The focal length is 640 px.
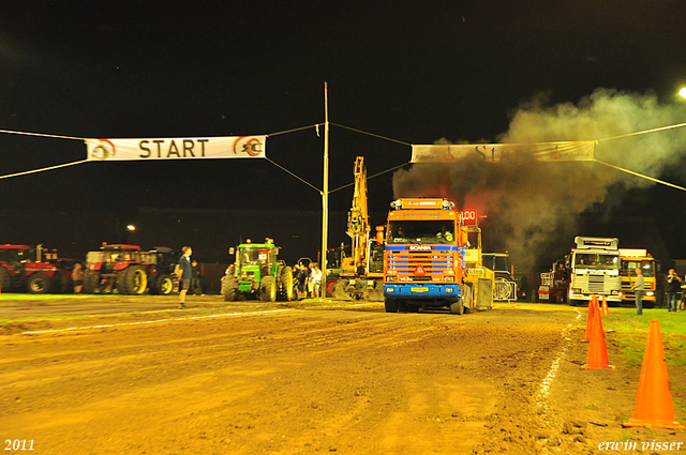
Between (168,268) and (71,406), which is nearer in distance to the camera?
(71,406)

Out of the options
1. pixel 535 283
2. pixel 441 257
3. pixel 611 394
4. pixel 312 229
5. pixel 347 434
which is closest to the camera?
pixel 347 434

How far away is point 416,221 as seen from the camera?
2077cm

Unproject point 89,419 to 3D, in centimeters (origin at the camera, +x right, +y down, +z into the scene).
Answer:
(-216, 163, 548)

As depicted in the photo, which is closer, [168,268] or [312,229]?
[168,268]

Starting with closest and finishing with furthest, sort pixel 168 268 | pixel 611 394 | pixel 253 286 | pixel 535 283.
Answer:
pixel 611 394 < pixel 253 286 < pixel 168 268 < pixel 535 283

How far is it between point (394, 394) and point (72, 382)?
3.57 m

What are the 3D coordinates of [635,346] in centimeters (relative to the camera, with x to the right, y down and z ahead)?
(568, 231, 1251)

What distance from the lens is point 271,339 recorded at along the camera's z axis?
11.9m

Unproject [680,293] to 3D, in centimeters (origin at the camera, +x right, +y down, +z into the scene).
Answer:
(1437, 283, 2742)

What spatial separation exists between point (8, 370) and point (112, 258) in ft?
77.7

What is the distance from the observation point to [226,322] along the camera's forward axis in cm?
1563

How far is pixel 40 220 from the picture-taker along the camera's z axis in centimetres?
5381

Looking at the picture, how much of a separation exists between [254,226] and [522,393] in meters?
50.3

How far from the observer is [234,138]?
2603cm

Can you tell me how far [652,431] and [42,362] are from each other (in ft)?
24.1

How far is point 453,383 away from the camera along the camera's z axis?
301 inches

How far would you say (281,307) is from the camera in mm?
23266

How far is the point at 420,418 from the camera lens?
19.1ft

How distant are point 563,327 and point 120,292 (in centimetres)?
2113

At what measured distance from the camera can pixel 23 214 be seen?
5391 centimetres

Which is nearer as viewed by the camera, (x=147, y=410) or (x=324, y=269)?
(x=147, y=410)

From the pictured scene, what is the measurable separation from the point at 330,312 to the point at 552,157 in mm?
12900
